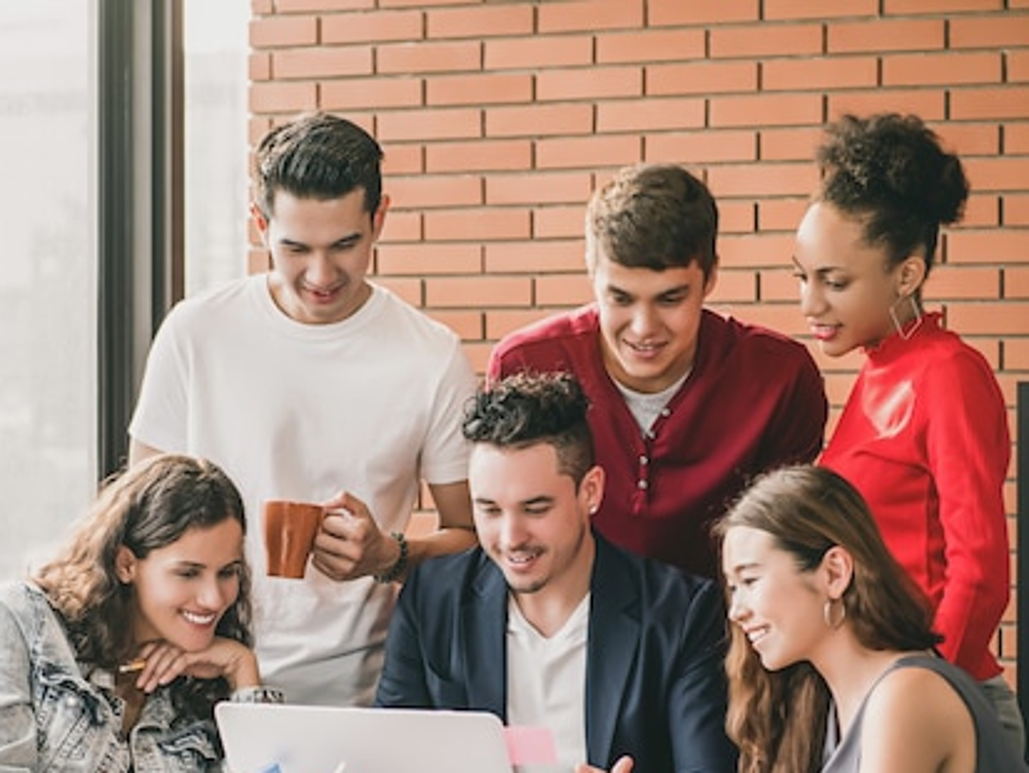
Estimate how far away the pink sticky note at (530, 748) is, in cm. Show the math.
Edge pixels: (506, 746), (555, 746)
Actual span ≈ 6.5 cm
Span in pixels = 555 - 506 = 49 px
Focal length ≈ 2140 px
Depth = focal length × actual span / span in pixels = 2140 × 6.5 / 49 = 283.9 cm
